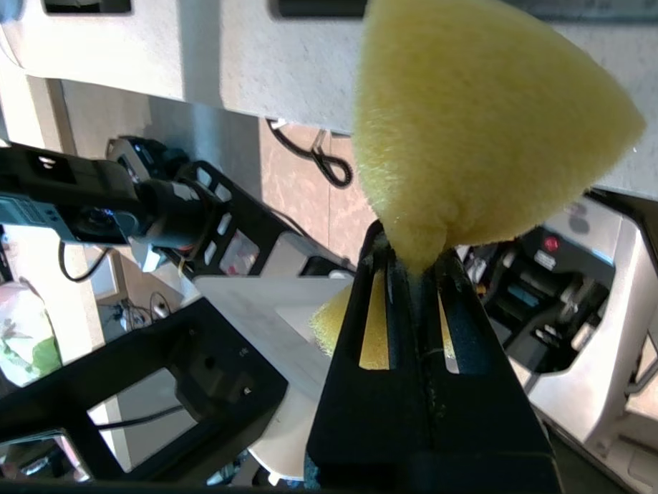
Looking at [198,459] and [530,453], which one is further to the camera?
[198,459]

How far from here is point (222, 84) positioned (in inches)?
23.07

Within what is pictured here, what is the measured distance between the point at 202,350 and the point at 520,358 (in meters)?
1.104

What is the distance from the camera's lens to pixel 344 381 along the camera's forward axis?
0.084 meters

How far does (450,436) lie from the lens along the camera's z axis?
0.237 feet

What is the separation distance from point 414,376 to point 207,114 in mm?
2306

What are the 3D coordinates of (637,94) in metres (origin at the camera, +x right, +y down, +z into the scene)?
(0.196, -0.097, 0.279)

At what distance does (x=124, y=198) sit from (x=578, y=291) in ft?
3.242

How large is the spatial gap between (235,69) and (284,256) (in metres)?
0.232

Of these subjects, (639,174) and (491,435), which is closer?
(491,435)

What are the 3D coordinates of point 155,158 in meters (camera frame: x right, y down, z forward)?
(-0.828, -0.425, 2.302)

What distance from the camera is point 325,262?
1.881 feet

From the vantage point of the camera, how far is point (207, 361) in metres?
0.299

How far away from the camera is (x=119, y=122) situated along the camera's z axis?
9.442ft

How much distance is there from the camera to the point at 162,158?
2.339 metres

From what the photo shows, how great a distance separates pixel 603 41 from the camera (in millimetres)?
288

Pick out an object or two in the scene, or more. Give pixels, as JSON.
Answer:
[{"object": "sponge", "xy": [475, 127]}]

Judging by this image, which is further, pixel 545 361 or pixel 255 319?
pixel 545 361
